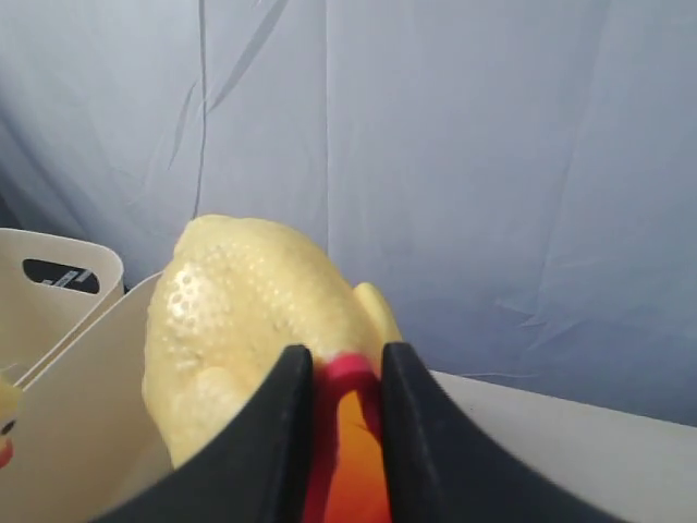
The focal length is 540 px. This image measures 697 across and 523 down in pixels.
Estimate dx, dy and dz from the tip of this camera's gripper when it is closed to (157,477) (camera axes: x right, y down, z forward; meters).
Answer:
(-0.146, 0.153, 0.299)

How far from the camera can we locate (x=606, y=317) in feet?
1.86

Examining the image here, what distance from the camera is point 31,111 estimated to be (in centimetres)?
69.2

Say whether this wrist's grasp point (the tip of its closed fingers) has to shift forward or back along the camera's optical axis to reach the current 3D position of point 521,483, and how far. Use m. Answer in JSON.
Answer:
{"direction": "back", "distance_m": 0.055}

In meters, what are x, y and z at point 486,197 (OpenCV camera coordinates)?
(0.141, -0.042, 0.541)

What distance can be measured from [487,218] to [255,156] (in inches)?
10.39

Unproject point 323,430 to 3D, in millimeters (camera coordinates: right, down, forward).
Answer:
(-4, 39, 109)

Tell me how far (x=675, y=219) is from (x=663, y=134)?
0.275ft

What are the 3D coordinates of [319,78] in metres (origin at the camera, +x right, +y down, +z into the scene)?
(-0.026, -0.160, 0.536)

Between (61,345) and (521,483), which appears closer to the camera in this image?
(521,483)

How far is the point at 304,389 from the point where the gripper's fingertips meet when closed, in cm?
2.6

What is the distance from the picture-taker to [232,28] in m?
0.54

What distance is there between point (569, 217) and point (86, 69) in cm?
55.5

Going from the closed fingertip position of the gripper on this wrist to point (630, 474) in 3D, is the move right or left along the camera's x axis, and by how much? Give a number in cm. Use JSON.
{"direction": "right", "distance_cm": 22.9}

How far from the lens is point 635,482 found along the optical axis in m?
0.43

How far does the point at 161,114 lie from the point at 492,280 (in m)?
0.42

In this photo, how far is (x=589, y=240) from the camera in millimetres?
530

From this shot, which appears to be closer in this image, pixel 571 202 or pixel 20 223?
pixel 571 202

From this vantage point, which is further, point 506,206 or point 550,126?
point 506,206

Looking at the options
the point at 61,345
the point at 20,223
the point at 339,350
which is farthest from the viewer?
the point at 20,223

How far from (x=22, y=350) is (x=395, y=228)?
383 mm

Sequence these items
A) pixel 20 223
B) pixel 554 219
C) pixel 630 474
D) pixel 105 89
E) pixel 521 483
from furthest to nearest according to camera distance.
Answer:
1. pixel 20 223
2. pixel 105 89
3. pixel 554 219
4. pixel 630 474
5. pixel 521 483

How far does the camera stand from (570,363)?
0.61 meters

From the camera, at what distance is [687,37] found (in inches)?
16.68

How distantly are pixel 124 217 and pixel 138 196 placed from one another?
0.05m

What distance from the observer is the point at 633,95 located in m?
0.46

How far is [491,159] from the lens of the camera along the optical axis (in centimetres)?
52.0
